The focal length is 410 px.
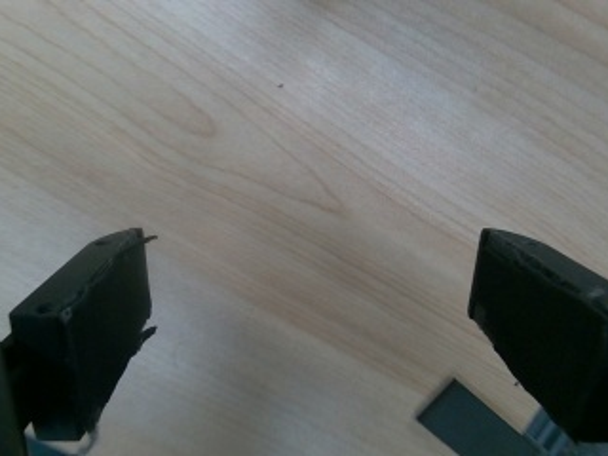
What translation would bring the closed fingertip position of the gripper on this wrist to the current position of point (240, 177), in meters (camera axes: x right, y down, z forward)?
(-0.022, -0.025, 0.022)

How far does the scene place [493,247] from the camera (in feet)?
0.298

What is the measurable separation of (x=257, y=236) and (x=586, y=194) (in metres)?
0.115

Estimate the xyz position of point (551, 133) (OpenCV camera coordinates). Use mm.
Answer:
(84, -32, 145)

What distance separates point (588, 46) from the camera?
0.142 metres

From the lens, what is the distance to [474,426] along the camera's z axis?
0.518 ft

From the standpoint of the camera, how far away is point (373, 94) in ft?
0.445

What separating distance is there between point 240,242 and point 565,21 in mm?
128

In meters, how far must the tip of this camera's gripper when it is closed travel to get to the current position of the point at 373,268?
0.040

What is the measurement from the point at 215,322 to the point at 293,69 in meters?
0.088

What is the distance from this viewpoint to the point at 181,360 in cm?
14.2

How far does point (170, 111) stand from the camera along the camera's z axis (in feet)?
0.423

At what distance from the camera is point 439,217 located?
0.476 feet

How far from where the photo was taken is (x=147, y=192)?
0.433 feet

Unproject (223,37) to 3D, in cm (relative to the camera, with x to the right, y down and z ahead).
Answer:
(-2.5, -6.0, 12.7)

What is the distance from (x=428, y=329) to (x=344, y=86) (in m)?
0.090

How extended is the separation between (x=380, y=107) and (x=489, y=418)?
0.397 feet

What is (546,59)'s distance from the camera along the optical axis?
0.141 meters

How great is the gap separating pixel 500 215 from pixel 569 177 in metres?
0.027

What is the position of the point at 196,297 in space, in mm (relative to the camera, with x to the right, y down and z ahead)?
(-37, 24, 140)

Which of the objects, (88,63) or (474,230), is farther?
(474,230)

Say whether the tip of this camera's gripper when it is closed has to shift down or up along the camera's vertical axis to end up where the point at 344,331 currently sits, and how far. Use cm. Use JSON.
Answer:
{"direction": "down", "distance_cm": 2.8}

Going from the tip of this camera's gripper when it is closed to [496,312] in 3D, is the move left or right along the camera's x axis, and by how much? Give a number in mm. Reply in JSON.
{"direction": "right", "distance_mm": 40}

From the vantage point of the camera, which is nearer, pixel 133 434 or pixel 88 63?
pixel 88 63
